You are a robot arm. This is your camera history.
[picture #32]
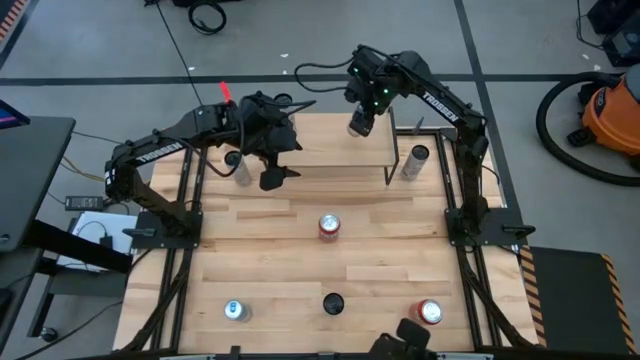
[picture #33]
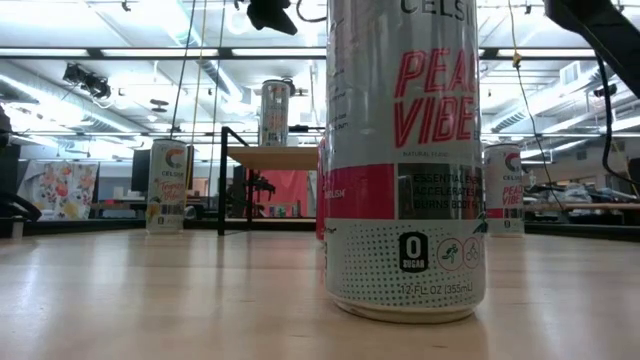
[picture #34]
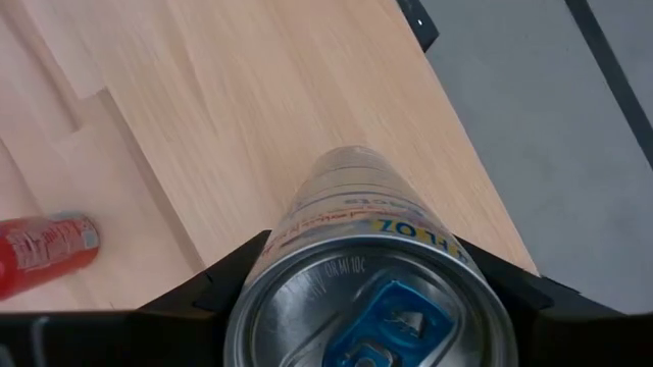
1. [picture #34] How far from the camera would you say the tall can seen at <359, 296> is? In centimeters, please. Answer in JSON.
{"value_cm": 6.4}
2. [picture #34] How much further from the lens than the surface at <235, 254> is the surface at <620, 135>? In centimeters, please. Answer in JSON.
{"value_cm": 114.6}
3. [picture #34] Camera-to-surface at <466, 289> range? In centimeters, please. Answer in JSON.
{"value_cm": 6.5}
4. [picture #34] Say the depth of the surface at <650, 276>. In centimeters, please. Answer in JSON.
{"value_cm": 124.8}
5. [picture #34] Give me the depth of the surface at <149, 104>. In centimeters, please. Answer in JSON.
{"value_cm": 21.9}
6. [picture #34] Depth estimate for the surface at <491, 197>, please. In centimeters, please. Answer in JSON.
{"value_cm": 22.5}
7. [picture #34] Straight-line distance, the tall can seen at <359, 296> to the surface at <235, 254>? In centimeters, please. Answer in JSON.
{"value_cm": 3.7}
